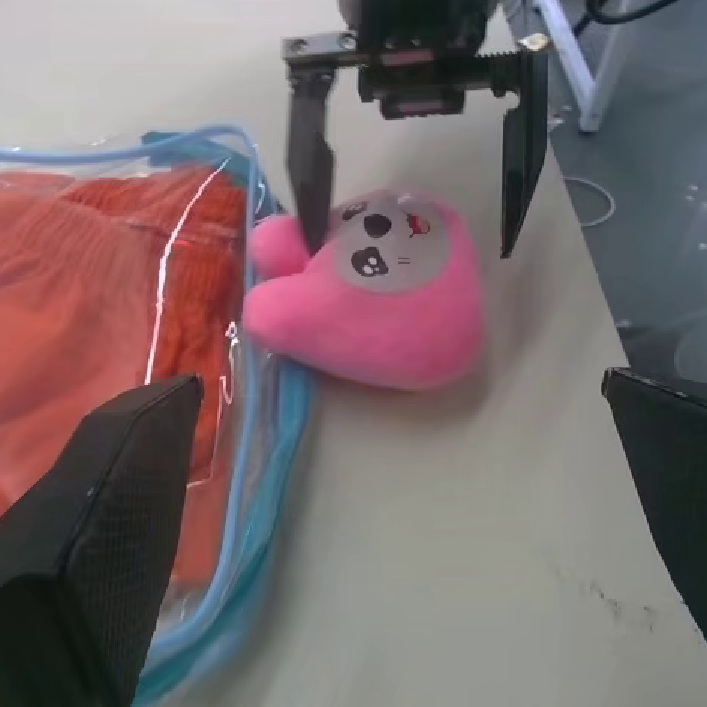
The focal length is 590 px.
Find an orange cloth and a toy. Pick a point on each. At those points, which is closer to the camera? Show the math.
Orange cloth: pixel (17, 324), depth ≈ 25.3 cm
Toy: pixel (379, 309), depth ≈ 22.2 cm
Compare the depths: 22.2 < 25.3
Closer: toy
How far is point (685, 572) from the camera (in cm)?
7.8
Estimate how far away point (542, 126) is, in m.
0.22
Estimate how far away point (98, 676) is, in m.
0.06
